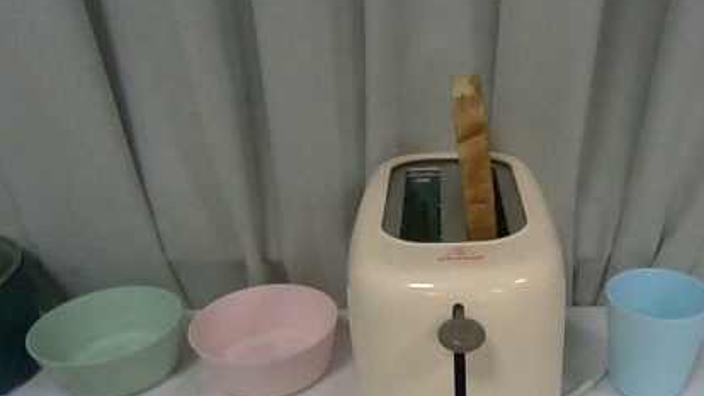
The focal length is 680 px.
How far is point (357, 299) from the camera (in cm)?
38.2
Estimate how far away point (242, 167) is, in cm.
53.7
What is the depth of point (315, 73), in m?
0.50
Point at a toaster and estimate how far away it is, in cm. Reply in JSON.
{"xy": [458, 318], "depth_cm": 35.3}
